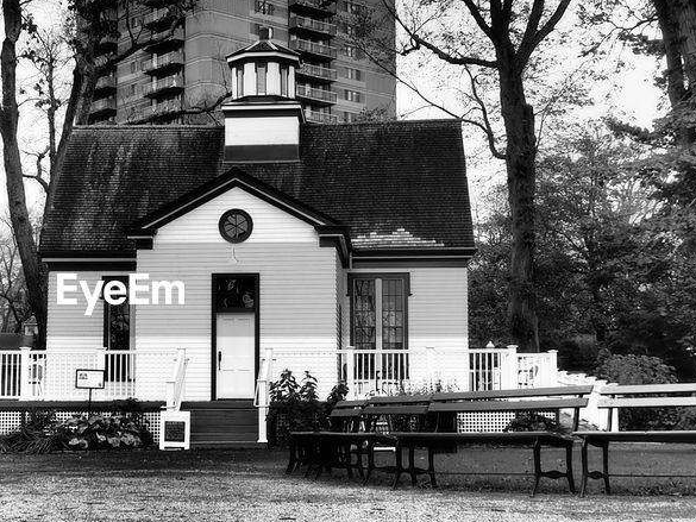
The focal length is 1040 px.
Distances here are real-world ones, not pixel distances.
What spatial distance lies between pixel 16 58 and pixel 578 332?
21.3 meters

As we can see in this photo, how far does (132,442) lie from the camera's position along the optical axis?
20259 mm

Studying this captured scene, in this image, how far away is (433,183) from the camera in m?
27.2

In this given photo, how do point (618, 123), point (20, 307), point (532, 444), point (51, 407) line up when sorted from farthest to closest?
point (20, 307) → point (618, 123) → point (51, 407) → point (532, 444)

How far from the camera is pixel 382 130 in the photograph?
29047mm

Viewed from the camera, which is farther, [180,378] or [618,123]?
[618,123]

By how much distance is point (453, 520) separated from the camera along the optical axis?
7.69 m

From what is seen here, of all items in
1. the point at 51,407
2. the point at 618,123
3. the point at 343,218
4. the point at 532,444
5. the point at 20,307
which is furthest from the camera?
the point at 20,307

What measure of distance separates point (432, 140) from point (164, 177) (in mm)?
7314

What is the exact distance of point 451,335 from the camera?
25.3 meters

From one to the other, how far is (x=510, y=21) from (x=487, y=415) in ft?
37.3

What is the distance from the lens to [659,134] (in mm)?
18889

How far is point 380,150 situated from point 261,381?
8802 mm

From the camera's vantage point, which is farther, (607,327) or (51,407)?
(607,327)

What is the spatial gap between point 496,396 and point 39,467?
7.73 m

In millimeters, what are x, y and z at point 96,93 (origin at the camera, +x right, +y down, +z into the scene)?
(-10453, -6981, 42526)

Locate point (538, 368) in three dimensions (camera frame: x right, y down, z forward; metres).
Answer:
(4.07, 2.32, 22.75)

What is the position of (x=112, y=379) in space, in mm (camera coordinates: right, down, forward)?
(-5460, 2758, 23551)

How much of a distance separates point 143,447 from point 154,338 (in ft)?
10.7

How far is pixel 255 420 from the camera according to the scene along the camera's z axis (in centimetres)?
2161

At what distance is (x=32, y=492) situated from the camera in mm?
9942

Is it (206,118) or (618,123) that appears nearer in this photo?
(618,123)

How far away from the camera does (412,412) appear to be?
11.5 m
